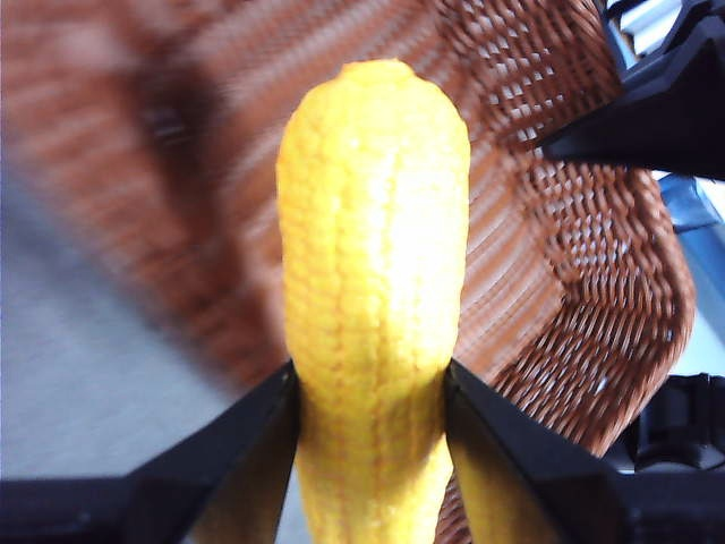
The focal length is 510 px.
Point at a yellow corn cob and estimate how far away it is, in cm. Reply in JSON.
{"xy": [374, 159], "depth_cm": 13.3}
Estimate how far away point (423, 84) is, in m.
0.148
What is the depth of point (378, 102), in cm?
13.6
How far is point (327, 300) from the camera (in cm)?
14.7
